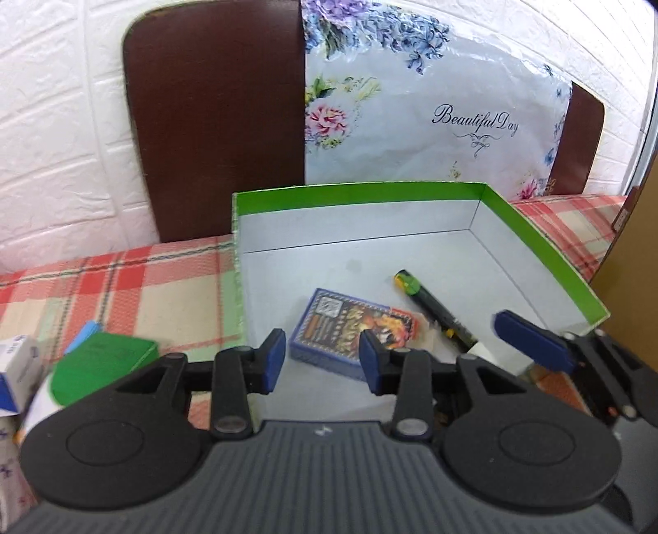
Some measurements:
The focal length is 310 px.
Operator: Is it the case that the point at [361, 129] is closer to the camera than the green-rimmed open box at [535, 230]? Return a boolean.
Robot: False
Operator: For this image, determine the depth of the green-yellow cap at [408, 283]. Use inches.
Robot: 10.2
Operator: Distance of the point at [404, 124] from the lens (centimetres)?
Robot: 30.8
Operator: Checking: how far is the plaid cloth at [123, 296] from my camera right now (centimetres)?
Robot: 24.7
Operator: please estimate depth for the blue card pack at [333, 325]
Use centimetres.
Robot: 21.6
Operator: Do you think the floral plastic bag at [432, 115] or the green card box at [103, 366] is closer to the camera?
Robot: green card box
